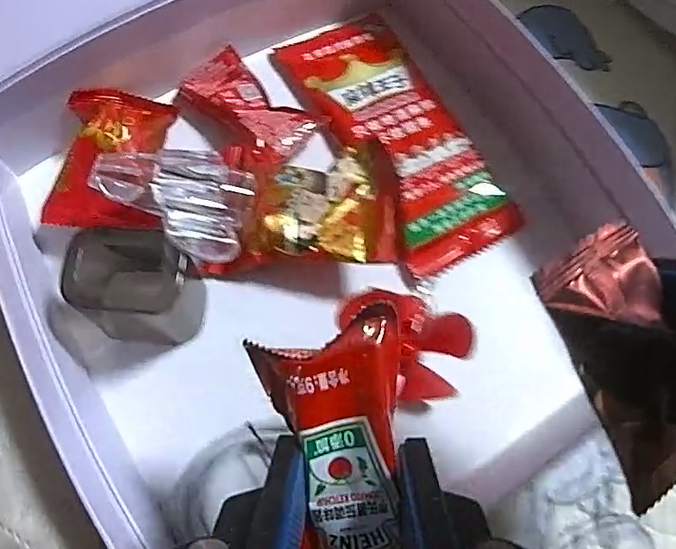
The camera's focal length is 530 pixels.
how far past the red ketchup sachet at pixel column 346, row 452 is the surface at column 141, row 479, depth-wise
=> 6.1 centimeters
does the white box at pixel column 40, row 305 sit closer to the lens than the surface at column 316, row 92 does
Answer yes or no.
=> yes
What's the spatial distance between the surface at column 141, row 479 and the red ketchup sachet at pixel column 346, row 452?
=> 10.1 centimeters
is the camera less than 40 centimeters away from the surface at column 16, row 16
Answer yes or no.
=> yes
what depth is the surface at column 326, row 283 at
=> 20.6 centimeters
